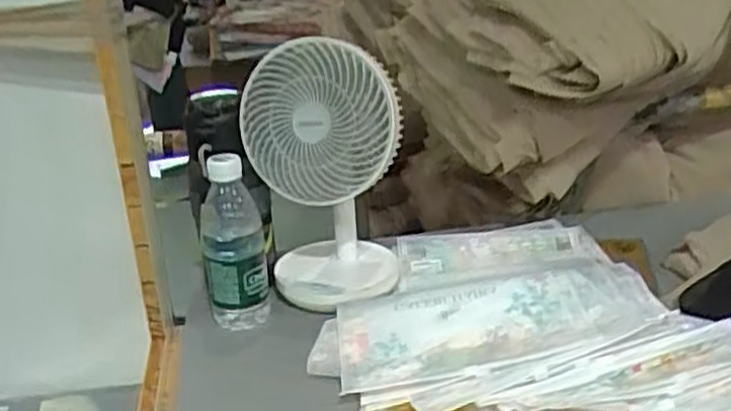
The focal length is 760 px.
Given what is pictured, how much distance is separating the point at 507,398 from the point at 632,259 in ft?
1.097

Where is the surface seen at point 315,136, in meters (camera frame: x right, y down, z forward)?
(-0.048, -0.067, 0.731)

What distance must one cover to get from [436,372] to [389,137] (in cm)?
22.9

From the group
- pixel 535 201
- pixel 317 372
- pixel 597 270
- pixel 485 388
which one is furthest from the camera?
pixel 535 201

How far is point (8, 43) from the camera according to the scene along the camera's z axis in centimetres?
64.6

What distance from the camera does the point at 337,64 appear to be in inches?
29.18

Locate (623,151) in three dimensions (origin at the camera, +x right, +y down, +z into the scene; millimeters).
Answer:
(314, -66, 921)

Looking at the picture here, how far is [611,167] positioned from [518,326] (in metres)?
0.356

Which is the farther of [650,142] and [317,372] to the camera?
[650,142]

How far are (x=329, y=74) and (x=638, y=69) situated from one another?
0.974ft

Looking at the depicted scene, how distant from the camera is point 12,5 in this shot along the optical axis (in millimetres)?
614

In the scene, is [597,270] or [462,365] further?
[597,270]

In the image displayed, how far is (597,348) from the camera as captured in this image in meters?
0.606

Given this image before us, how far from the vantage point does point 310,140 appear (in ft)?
2.421

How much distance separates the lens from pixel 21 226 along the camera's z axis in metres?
0.825

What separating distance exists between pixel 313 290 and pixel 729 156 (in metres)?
0.613

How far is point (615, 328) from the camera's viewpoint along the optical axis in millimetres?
633

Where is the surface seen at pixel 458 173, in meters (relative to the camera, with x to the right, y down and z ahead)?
(0.129, -0.044, 1.050)

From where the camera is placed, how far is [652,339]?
0.609 meters

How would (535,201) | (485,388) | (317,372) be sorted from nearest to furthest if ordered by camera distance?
(485,388) → (317,372) → (535,201)

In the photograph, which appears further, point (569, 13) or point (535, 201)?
point (535, 201)

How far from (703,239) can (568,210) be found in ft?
0.655

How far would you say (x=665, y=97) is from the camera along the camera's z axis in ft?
2.919
